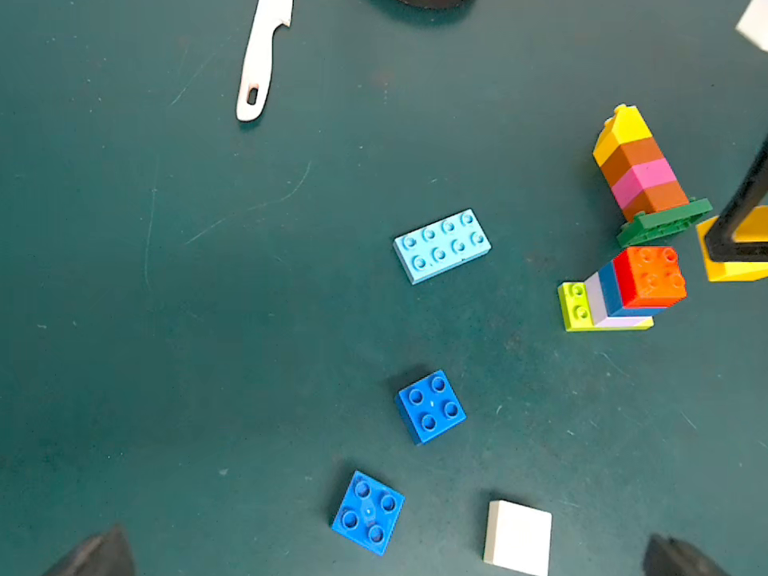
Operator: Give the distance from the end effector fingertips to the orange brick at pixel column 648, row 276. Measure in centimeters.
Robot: 28.5 cm.
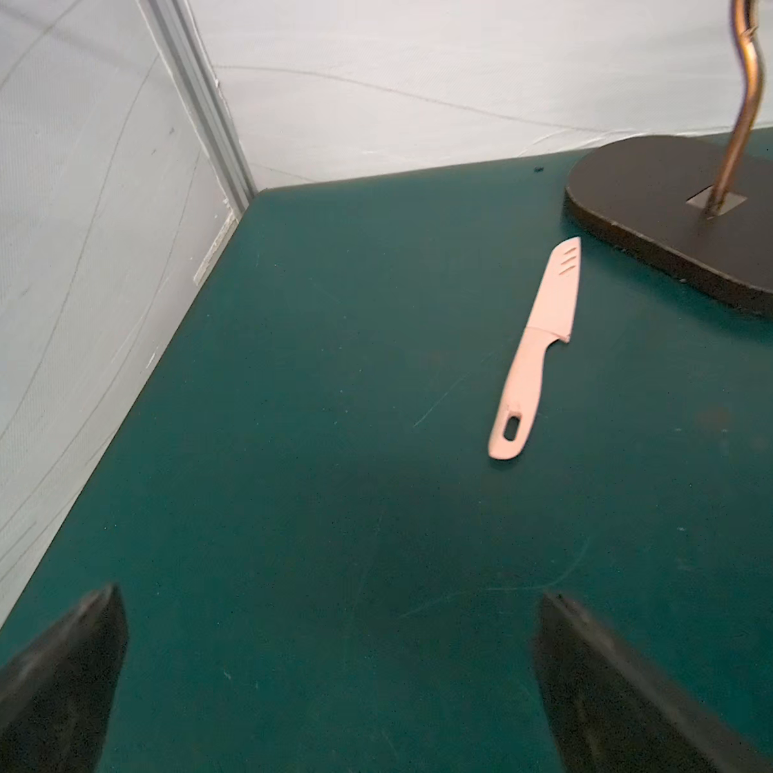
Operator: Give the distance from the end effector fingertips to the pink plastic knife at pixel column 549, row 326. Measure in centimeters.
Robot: 27.2 cm.
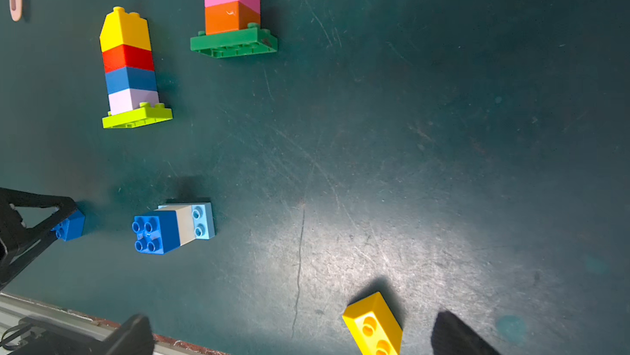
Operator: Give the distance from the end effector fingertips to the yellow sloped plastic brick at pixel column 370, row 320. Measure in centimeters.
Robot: 12.8 cm.
